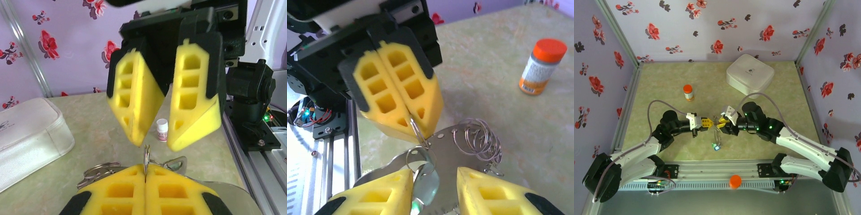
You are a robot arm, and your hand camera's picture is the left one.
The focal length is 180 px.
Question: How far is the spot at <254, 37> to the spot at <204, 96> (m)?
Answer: 0.323 meters

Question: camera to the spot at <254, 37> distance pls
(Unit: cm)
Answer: 33.2 centimeters

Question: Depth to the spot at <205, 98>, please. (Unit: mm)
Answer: 94 millimeters

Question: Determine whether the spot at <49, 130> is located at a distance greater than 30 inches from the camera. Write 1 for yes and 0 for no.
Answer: 0

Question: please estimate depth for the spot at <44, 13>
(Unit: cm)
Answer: 67.5 centimeters

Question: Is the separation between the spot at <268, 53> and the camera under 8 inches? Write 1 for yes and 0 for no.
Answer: 0

